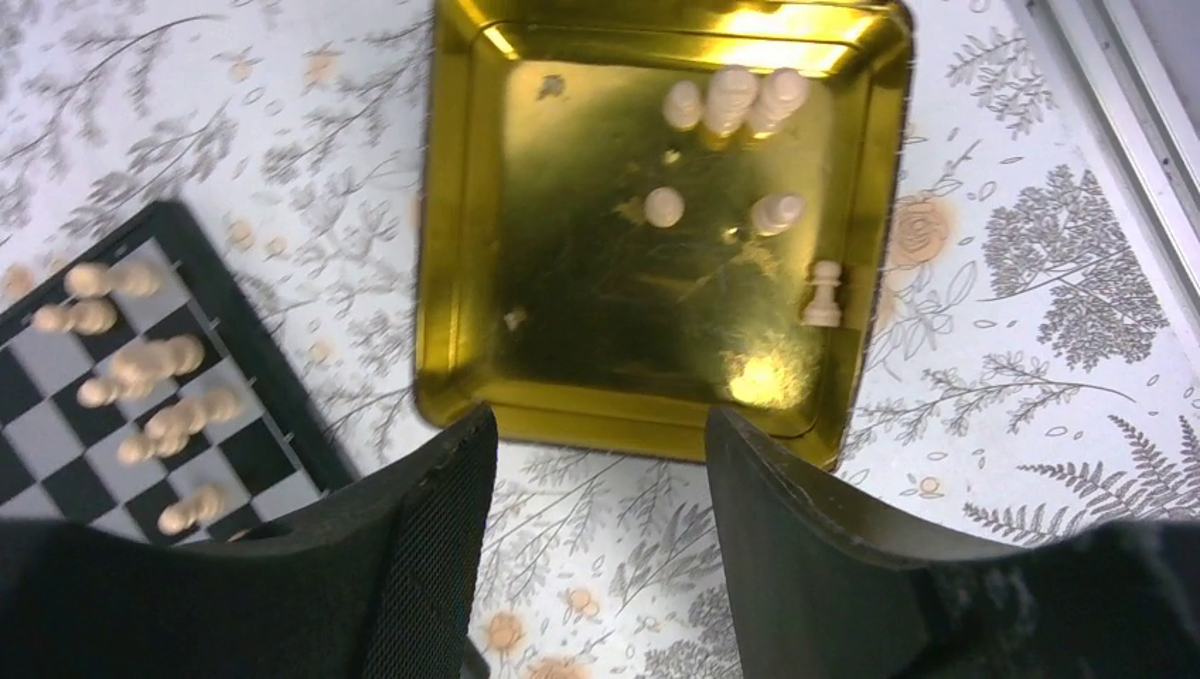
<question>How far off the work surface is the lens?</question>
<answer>0.28 meters</answer>
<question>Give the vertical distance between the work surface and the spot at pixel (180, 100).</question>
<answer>0.00 meters</answer>
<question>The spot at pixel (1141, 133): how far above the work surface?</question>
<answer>0.00 meters</answer>
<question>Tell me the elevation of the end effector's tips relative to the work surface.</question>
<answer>0.13 meters</answer>
